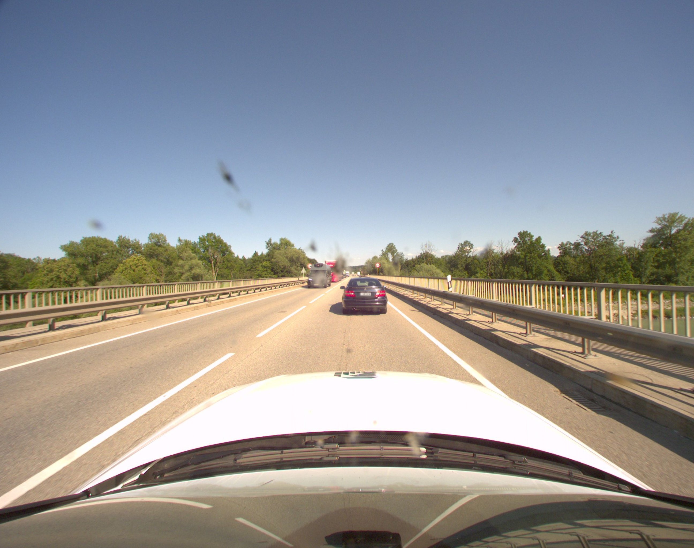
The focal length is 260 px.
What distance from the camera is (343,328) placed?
732cm

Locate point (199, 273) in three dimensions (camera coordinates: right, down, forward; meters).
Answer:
(-39.61, 0.20, 67.47)

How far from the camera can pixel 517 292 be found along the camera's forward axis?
24.6 feet

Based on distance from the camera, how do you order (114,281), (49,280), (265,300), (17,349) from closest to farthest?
1. (17,349)
2. (265,300)
3. (114,281)
4. (49,280)

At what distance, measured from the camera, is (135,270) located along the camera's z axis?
2936 inches

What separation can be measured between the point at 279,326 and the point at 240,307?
5.85 meters

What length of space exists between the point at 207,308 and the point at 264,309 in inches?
111

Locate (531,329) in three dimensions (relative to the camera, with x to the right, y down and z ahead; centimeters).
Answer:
(400, 125, 577)

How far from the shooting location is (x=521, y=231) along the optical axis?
80.0 metres

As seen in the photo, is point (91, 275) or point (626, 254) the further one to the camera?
point (91, 275)

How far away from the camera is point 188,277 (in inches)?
2630

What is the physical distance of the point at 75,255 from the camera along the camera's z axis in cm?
7967

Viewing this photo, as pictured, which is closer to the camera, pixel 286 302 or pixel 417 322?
pixel 417 322

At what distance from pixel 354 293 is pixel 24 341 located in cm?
783

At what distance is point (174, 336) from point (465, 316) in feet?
26.2

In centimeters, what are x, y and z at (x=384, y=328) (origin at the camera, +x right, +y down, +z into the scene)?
(90, 153, 719)

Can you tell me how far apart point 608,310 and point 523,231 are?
90.2 meters

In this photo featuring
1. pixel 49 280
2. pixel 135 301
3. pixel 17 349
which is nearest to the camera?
pixel 17 349

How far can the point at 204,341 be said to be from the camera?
5931mm

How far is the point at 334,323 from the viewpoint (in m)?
7.92

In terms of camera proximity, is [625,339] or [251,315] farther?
[251,315]

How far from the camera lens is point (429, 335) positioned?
247 inches

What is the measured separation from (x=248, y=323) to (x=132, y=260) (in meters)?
92.9
